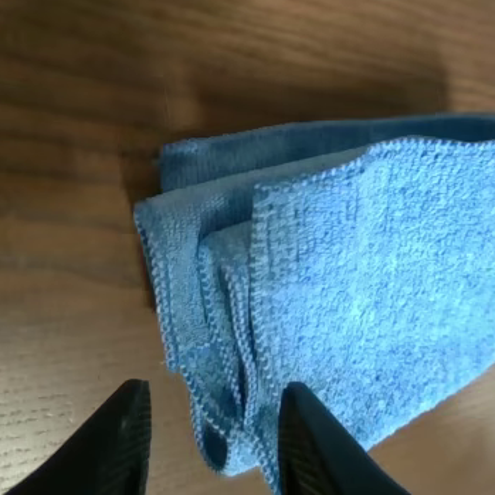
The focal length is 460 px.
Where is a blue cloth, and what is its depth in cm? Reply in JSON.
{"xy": [336, 231], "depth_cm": 13.4}
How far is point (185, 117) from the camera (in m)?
0.157
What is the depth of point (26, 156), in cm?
13.5
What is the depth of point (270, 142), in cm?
16.6
